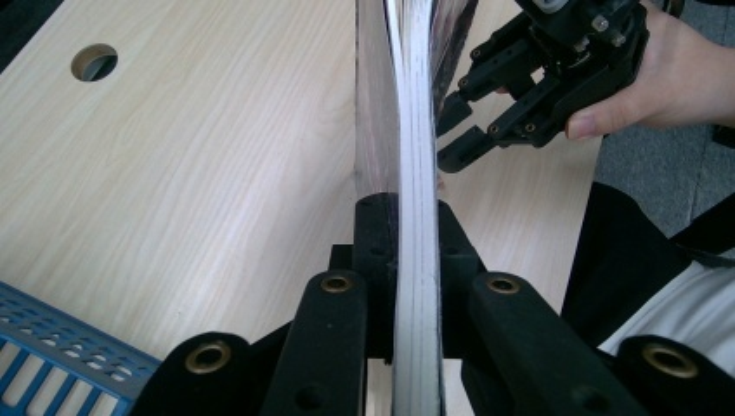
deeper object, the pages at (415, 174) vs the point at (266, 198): the point at (266, 198)
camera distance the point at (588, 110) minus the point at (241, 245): -5 inches
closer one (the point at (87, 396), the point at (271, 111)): the point at (87, 396)
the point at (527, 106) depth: 9 inches
